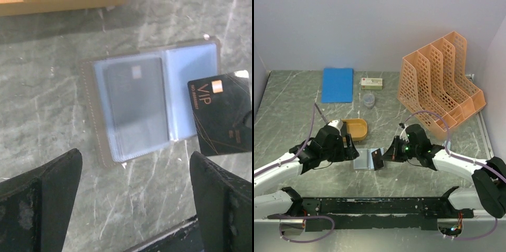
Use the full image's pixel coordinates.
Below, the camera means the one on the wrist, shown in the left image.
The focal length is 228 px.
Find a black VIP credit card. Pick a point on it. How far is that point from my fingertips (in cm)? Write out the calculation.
Where the fingertips would meet: pixel (135, 154), depth ≈ 14.9 cm
Black VIP credit card: pixel (221, 115), depth ≈ 21.7 cm
Forward = object depth − fingertip depth = 21.7 − 14.9 = 6.8 cm
Right of the fingertips ≈ 8.0 cm
Down from the fingertips ≈ -2.9 cm
Straight-line distance = √(forward² + right² + down²) = √(6.8² + 8.0² + (-2.9)²) = 10.9 cm
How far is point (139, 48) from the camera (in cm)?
21.4
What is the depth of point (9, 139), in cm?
17.9
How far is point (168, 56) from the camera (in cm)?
23.2
